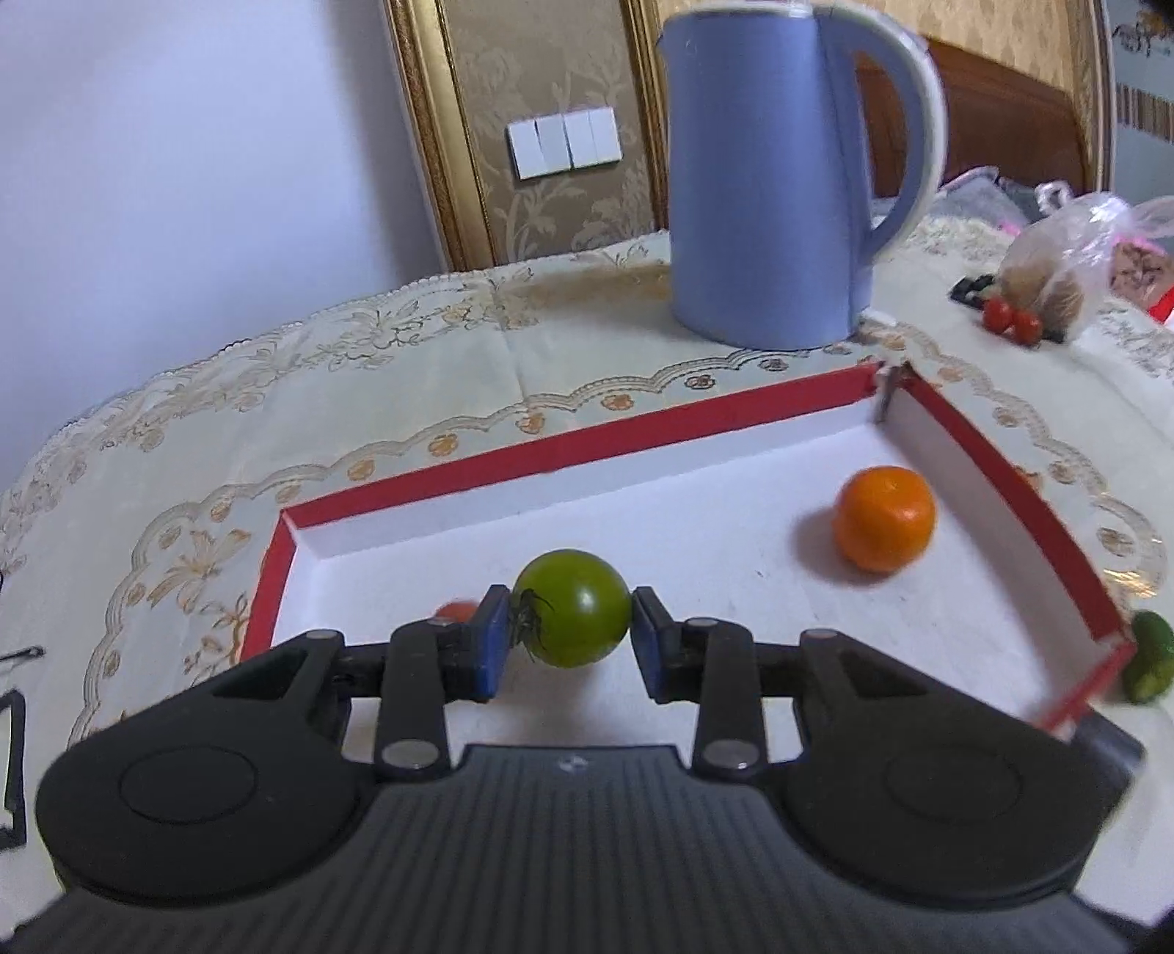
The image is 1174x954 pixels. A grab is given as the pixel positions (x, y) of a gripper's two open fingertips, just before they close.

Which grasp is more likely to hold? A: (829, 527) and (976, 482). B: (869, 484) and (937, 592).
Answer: B

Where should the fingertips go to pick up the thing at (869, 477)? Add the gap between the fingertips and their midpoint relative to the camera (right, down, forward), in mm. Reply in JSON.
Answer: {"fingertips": [[806, 515], [947, 565]], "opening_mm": 66, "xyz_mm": [125, 31, 197]}

